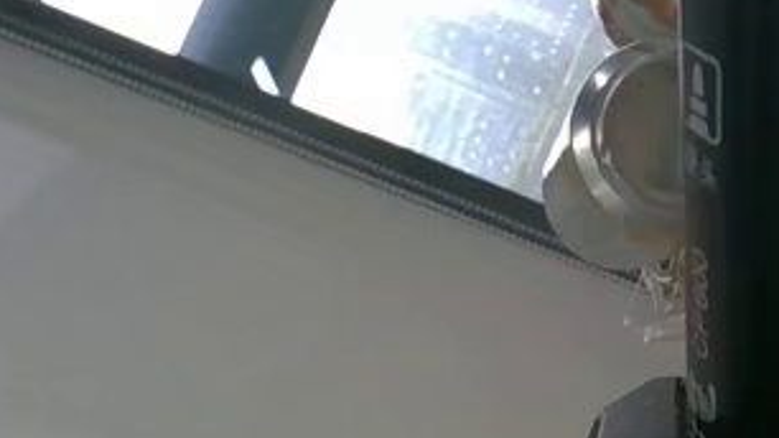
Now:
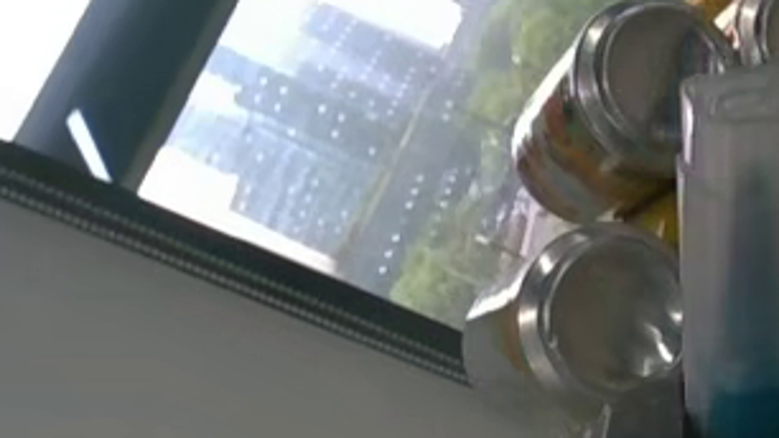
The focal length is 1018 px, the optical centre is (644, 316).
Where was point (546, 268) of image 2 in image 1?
[600, 84]
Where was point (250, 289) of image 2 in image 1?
[389, 180]
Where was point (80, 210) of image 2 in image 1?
[235, 112]
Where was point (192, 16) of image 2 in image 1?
out of view
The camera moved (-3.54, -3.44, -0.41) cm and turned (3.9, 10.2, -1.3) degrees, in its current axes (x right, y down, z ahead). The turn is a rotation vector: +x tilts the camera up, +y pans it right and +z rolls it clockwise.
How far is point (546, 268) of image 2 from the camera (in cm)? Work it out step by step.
Same point in image 1: (600, 84)
Lens distortion: small
Corrected for the turn = (600, 84) rotated by (-3.9, -10.2, 1.3) degrees = (421, 149)
Shift in x = 421 - 546 = -125 px
Pixels from centre = 421 - 644 = -223 px
Depth = (focal length * move right - pixels from centre * move ahead) / shift = (1018 * (-3.54) - (-223) * (-0.41)) / (-125) = (-3603.72 - 91.43) / (-125) = -3695.15 / (-125) = 29.6 cm
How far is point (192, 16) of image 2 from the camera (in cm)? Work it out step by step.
Same point in image 1: out of view, so can't triangulate
Depth by eye ~ 75.7 cm
